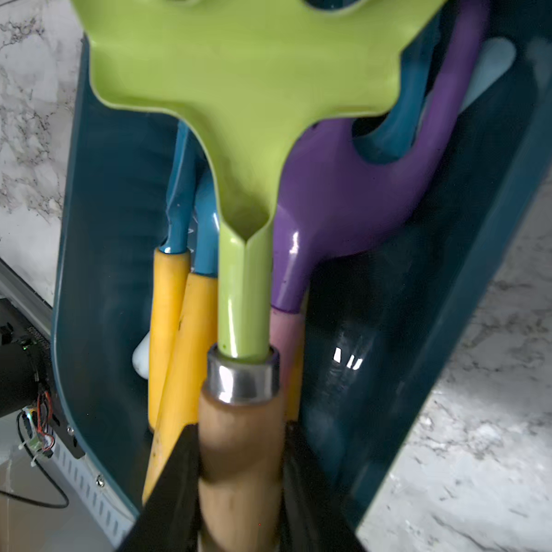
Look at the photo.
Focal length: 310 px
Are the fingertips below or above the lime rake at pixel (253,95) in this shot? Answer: below
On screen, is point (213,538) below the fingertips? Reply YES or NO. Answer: YES
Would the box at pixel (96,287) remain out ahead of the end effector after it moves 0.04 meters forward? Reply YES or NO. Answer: YES
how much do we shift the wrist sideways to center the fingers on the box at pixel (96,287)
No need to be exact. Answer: left 8 centimeters
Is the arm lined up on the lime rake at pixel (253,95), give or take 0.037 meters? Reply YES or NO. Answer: NO
